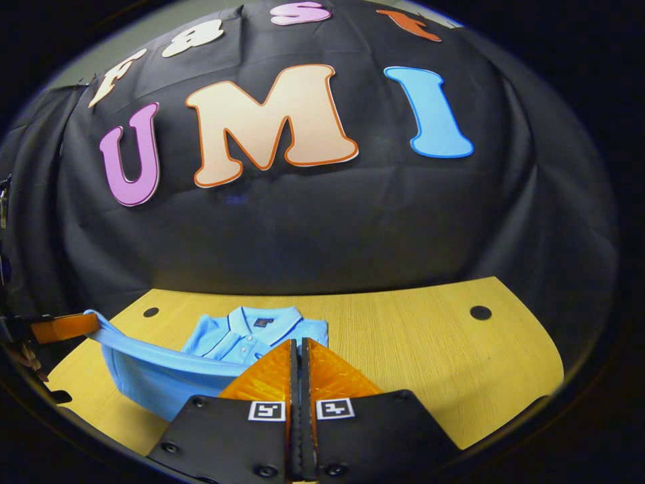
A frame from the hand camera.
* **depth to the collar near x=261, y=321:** 42.4 cm
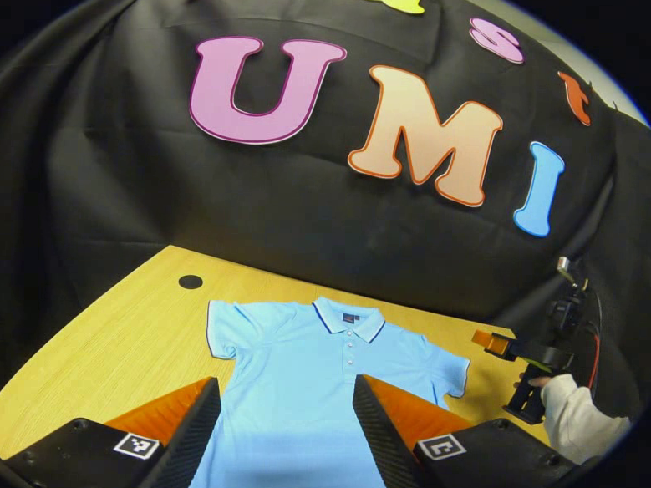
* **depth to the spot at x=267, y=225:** 59.1 cm
